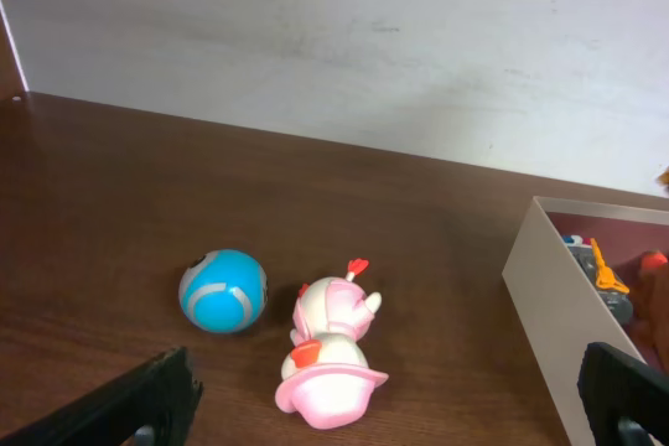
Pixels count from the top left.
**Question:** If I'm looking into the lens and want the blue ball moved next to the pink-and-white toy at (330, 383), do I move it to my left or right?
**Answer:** Left

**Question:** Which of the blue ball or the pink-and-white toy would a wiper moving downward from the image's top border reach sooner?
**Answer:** The blue ball

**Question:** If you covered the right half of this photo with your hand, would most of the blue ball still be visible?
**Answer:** Yes

